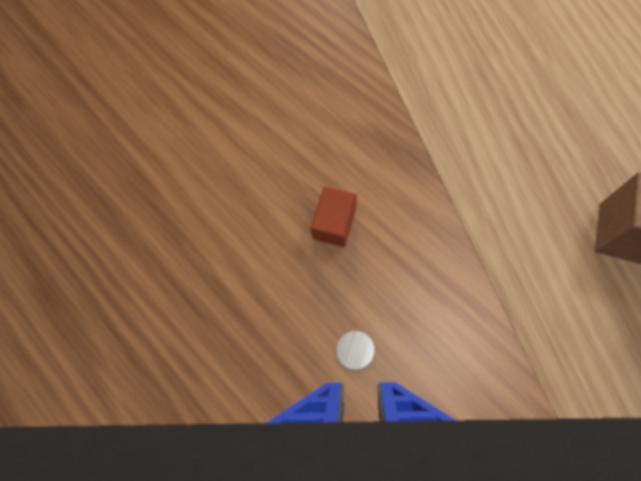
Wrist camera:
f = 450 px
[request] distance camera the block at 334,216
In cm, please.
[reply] 25.0 centimeters or so.
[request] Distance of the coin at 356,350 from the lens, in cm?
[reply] The depth is 24.1 centimeters.
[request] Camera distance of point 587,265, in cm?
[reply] About 24.6 centimeters.
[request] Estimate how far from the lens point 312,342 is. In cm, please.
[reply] Maybe 24.7 centimeters.
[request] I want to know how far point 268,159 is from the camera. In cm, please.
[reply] That's 28.7 centimeters.
